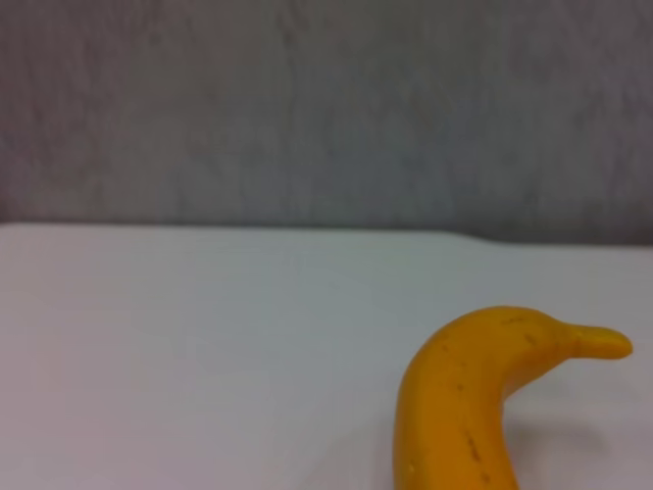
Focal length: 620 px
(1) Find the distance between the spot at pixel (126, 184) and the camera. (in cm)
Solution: 54 cm.
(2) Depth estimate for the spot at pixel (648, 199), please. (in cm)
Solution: 51 cm.
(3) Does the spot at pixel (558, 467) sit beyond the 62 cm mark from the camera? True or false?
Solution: False.
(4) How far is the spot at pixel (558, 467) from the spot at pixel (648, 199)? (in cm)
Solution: 31 cm.
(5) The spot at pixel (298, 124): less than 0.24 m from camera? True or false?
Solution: False.
